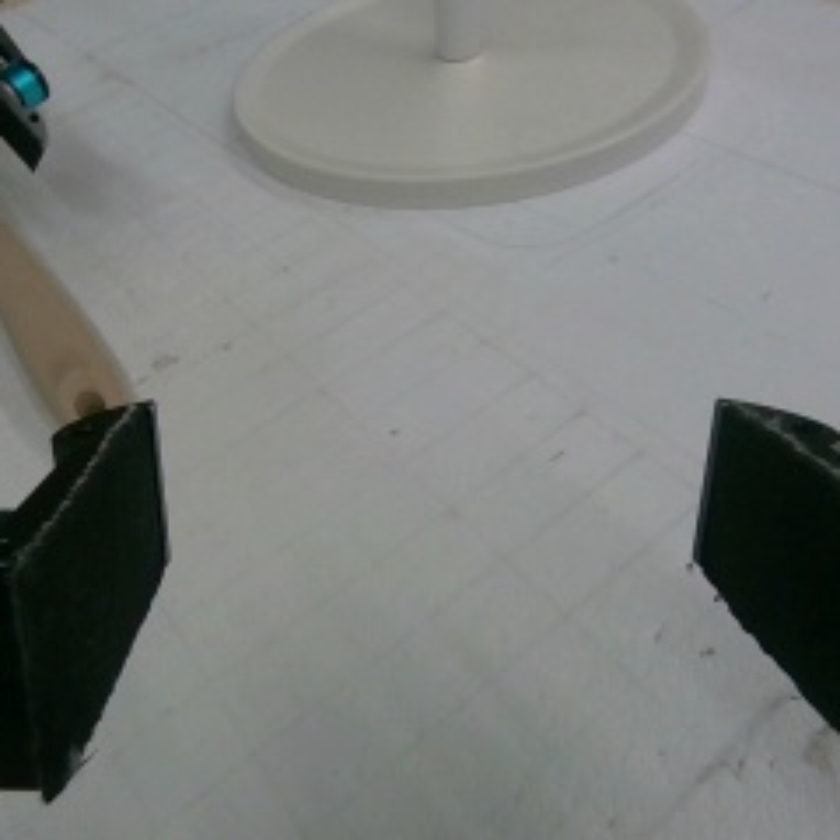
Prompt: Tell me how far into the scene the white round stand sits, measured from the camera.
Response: about 32.0 centimeters

